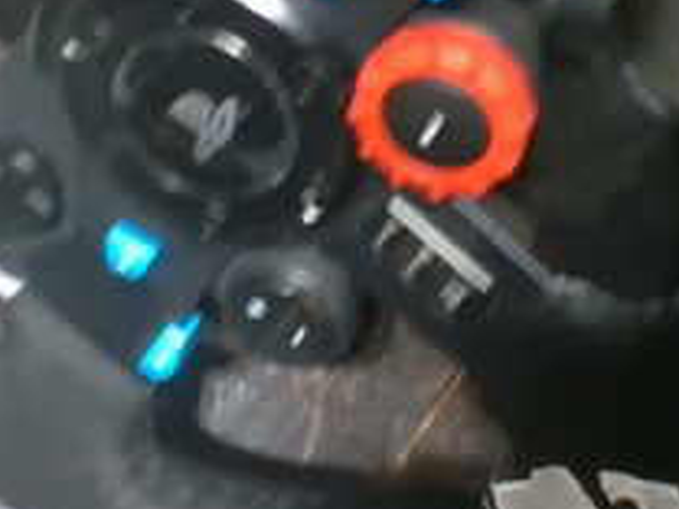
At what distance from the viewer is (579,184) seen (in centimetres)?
32.4

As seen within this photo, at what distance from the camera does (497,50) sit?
0.952 feet

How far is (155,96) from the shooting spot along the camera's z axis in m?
0.313

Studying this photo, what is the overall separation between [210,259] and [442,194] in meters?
0.061

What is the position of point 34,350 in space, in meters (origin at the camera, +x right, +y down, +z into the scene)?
(-0.075, 0.024, 0.366)

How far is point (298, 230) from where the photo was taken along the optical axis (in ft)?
1.065

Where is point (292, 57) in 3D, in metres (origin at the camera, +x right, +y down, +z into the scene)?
(-0.010, -0.040, 0.299)

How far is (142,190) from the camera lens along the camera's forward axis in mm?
332

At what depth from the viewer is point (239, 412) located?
46.5 centimetres

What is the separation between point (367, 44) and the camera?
0.978ft

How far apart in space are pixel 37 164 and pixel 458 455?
0.635 feet

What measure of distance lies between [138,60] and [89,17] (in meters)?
0.014

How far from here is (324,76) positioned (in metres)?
0.300

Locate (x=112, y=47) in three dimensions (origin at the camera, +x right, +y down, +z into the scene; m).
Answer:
(-0.048, -0.044, 0.312)

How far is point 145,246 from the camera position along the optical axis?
0.341 m
